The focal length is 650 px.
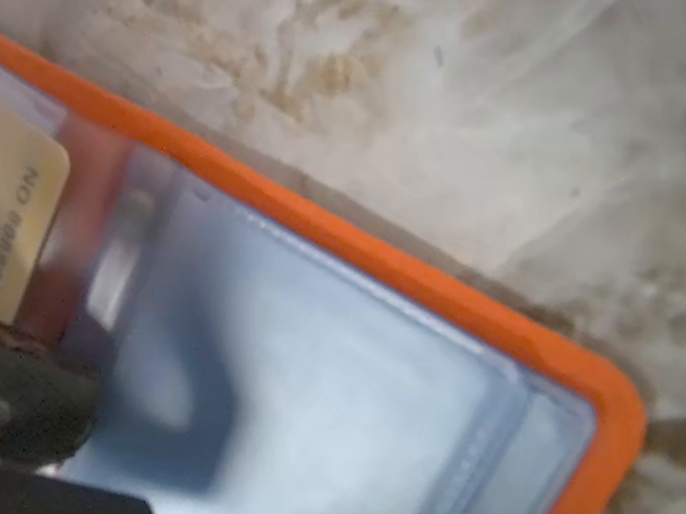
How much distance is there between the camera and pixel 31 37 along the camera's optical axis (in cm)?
11.1

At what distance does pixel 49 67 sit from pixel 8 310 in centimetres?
4.1

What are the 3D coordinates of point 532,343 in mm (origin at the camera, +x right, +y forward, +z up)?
(22, 86, -10)

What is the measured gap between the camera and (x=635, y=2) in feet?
0.279

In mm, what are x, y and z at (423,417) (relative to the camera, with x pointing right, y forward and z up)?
(10, 86, -20)

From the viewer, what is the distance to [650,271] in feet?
0.277

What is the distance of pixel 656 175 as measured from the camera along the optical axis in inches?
3.32

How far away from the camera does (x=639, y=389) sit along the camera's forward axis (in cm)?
8.4

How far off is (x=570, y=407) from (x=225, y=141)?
5.9 cm

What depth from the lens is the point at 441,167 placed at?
0.091m

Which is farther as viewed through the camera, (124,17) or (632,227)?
(124,17)

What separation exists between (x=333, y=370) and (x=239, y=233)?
0.074ft

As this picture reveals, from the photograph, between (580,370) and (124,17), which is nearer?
(580,370)

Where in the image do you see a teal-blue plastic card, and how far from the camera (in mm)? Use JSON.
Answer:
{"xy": [328, 434], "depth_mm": 89}

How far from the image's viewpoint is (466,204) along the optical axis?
0.295 feet

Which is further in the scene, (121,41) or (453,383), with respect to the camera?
(121,41)

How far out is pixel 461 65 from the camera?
0.090m

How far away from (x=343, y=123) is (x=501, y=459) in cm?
4.7
